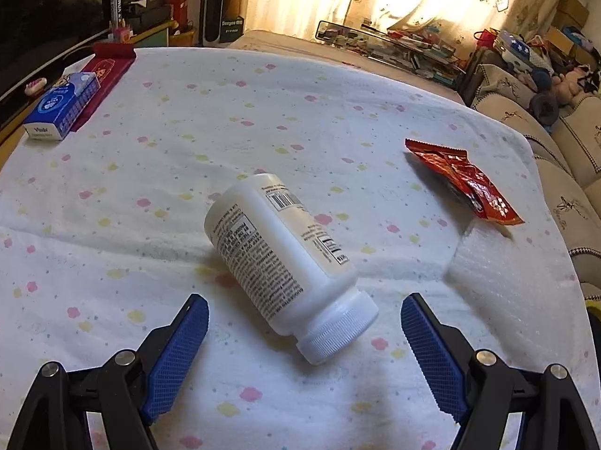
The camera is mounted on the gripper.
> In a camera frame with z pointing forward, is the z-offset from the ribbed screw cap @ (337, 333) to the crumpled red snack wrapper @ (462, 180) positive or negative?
positive
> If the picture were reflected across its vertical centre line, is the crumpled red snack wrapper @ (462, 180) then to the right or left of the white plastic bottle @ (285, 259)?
left
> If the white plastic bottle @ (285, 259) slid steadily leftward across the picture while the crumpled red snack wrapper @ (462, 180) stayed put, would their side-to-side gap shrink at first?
no
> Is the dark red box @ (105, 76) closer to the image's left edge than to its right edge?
yes
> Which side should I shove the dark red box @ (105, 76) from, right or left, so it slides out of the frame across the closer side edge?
right
